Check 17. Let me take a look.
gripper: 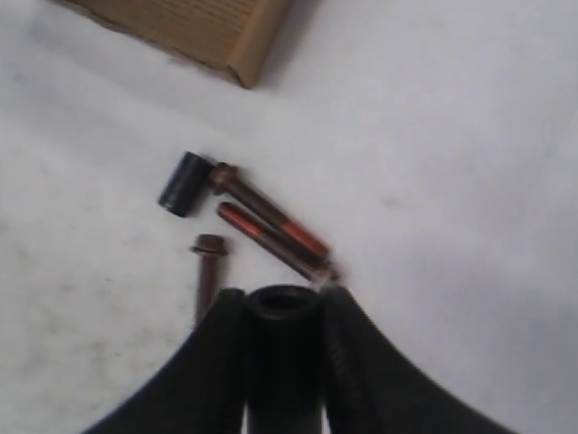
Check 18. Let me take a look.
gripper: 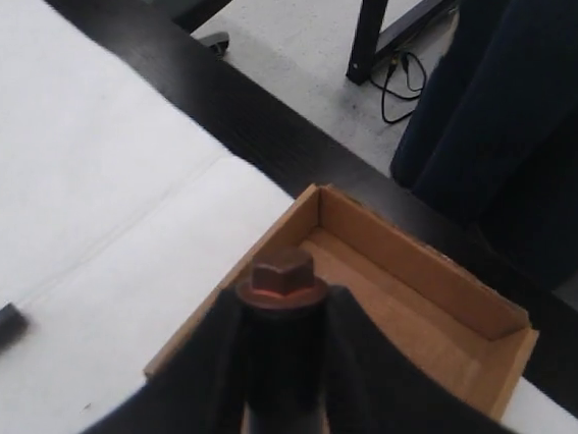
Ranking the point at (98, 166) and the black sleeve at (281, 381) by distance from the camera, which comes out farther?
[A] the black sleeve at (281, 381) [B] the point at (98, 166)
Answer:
[B] the point at (98, 166)
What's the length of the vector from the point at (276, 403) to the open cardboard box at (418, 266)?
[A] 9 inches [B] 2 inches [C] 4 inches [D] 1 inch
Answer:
[A] 9 inches
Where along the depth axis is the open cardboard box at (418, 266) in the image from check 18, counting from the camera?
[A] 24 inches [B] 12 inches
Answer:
[B] 12 inches
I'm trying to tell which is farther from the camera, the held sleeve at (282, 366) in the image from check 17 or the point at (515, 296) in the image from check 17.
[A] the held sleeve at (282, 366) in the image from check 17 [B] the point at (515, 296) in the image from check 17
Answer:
[B] the point at (515, 296) in the image from check 17
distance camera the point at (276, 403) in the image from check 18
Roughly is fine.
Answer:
4 inches
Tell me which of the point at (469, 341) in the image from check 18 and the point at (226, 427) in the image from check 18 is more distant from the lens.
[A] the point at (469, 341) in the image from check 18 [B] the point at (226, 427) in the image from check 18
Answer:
[A] the point at (469, 341) in the image from check 18
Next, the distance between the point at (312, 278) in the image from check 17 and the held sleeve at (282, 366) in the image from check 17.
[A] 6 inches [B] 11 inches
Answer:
[A] 6 inches
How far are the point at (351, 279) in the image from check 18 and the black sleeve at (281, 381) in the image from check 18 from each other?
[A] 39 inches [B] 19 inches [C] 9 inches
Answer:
[C] 9 inches
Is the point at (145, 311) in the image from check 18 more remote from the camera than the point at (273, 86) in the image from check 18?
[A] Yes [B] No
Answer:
[B] No
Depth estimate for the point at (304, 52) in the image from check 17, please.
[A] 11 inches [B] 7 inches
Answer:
[A] 11 inches
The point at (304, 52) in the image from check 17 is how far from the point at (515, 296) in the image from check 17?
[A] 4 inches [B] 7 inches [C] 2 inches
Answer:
[B] 7 inches
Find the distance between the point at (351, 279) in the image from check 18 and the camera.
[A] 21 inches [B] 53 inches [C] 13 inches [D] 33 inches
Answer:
[C] 13 inches
